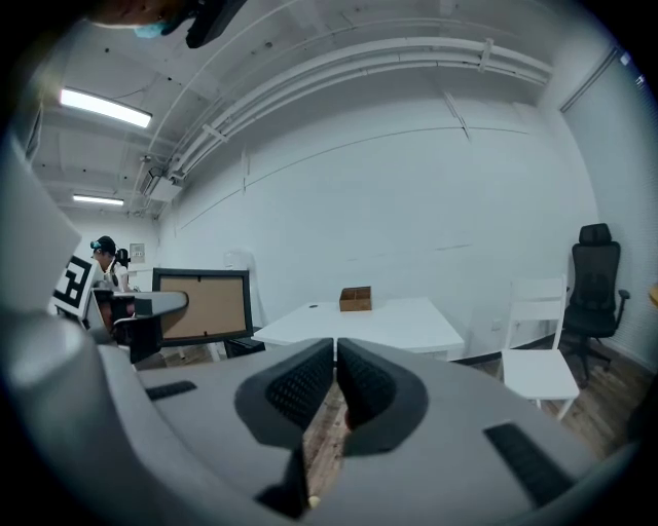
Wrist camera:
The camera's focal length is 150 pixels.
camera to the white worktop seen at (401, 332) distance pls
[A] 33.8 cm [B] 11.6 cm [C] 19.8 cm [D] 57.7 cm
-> D
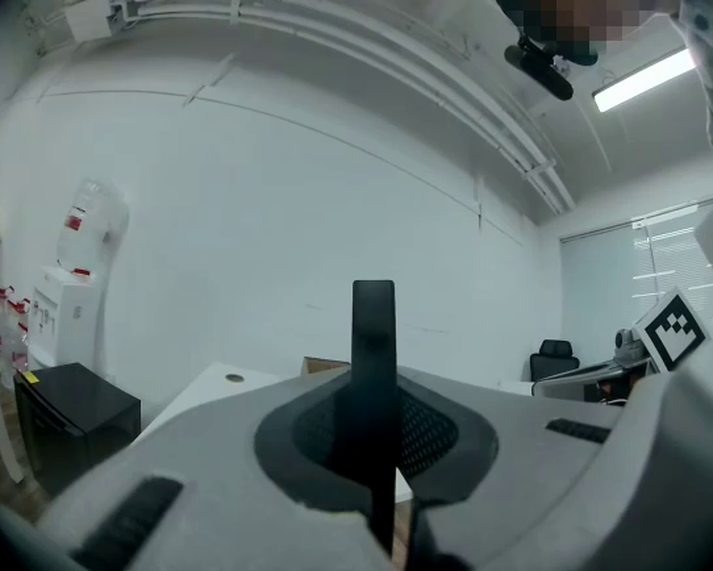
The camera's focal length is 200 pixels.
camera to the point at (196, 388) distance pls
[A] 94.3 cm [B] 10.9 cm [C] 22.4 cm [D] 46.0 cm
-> D
